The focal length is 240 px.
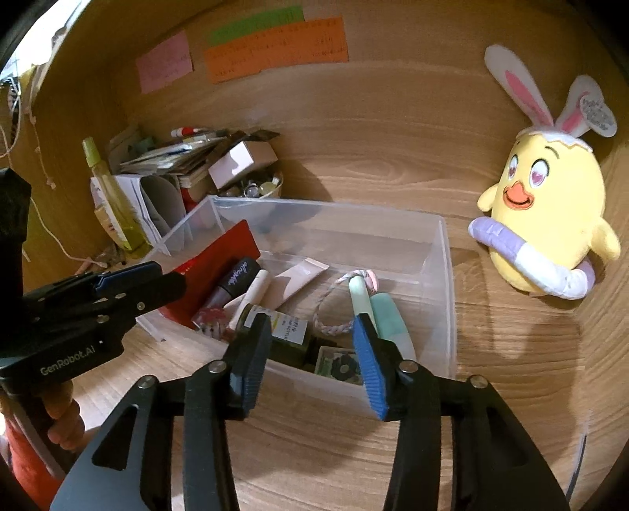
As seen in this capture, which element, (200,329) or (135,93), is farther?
(135,93)

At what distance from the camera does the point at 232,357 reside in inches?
3.26

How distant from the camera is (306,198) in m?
0.37

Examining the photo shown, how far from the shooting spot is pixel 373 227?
0.729 ft

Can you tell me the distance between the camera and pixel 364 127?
274mm

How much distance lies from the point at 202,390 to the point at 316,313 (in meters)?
0.16

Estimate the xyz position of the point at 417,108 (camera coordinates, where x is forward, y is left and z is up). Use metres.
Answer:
(0.232, -0.130, 0.187)

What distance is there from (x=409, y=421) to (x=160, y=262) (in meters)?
0.24

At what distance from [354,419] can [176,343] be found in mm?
185

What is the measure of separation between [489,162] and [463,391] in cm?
30.8

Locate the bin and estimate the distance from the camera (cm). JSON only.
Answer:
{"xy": [444, 275], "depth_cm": 14.7}

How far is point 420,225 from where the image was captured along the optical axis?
0.666 feet

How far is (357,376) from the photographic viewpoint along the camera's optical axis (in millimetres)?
156

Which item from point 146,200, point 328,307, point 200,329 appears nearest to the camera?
point 200,329

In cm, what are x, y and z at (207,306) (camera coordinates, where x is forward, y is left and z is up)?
(21.6, 9.8, -4.3)

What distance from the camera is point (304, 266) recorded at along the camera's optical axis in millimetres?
260

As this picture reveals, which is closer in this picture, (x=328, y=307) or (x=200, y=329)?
(x=200, y=329)

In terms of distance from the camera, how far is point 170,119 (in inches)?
13.19
